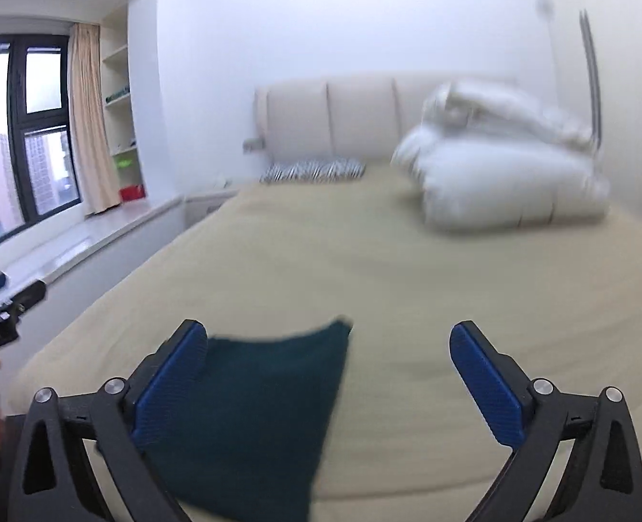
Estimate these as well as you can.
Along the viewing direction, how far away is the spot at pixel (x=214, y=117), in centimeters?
197.5
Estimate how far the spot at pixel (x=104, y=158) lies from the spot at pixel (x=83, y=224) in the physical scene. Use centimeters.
56.3
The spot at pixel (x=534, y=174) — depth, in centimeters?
59.6
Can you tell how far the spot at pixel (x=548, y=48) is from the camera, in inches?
53.3
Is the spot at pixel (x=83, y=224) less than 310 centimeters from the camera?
Yes.
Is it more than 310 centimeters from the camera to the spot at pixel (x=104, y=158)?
No.
